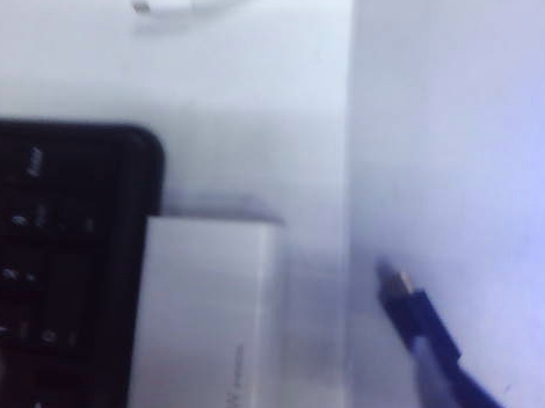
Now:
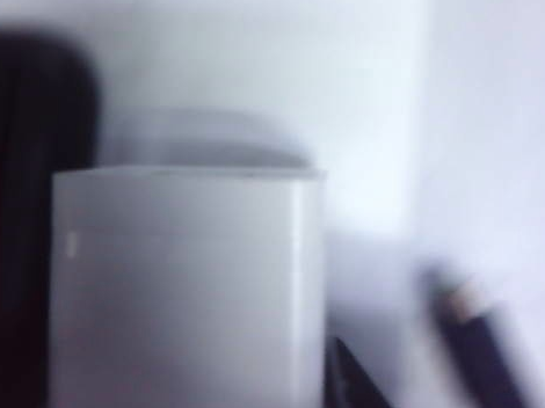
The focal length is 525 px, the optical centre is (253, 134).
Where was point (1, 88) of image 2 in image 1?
[116, 151]
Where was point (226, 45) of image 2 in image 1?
[236, 125]
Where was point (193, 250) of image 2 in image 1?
[216, 231]
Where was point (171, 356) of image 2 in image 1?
[205, 287]
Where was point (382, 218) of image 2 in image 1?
[325, 221]
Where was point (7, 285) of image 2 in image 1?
[118, 256]
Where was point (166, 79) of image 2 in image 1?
[203, 145]
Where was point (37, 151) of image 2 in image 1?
[135, 184]
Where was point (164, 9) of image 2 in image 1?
[202, 106]
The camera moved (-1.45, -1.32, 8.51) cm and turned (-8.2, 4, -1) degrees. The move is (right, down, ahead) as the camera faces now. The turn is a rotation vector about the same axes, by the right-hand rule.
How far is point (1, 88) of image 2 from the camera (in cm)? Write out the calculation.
Same point in image 1: (116, 151)
Lens distortion: small
With the camera's turn undone = (116, 151) rotated by (8.2, -4, 1) degrees = (75, 72)
Disparity in x = 75 − 1 = 74 px
Pixels from centre = 75 − 253 = -178 px
Depth = (focal length × move right − pixels from centre × move ahead) ÷ disparity = (525 × (-1.45) − (-178) × 8.51) ÷ 74 = (-761.25 − (-1514.78)) ÷ 74 = 753.53 ÷ 74 = 10.2 cm
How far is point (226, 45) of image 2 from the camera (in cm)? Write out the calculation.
Same point in image 1: (236, 125)
Lens distortion: small
With the camera's turn undone = (236, 125) rotated by (8.2, -4, 1) degrees = (199, 48)
Disparity in x = 199 − 226 = -27 px
Pixels from centre = 199 − 253 = -54 px
Depth = (focal length × move right − pixels from centre × move ahead) ÷ disparity = (525 × (-1.45) − (-54) × 8.51) ÷ (-27) = (-761.25 − (-459.54)) ÷ (-27) = -301.71 ÷ (-27) = 11.2 cm
